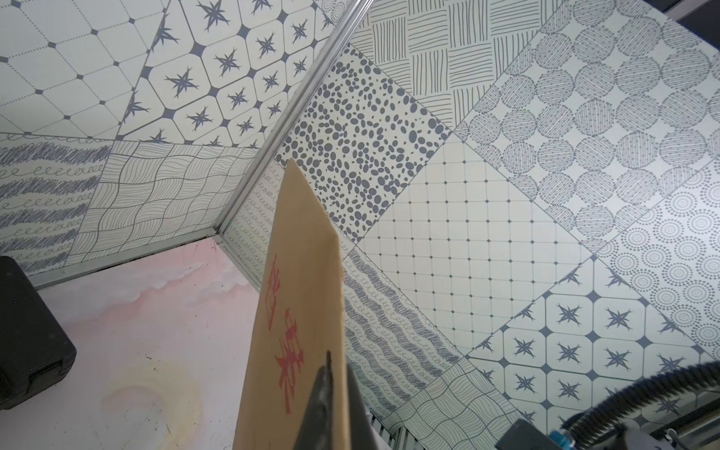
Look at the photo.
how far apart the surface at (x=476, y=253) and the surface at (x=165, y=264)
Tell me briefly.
Close to 69.8 centimetres.
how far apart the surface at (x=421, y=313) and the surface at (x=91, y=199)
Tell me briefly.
Close to 70.7 centimetres.
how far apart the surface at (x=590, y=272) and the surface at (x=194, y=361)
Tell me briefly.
Close to 78.9 centimetres.
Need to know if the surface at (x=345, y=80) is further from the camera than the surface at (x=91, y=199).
Yes.
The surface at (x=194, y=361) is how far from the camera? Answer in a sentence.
It's roughly 55.8 centimetres from the lens.
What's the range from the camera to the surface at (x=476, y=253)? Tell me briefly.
About 69.4 centimetres.
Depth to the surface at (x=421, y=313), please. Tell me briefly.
76.0 centimetres, roughly.
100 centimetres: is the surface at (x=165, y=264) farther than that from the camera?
No.
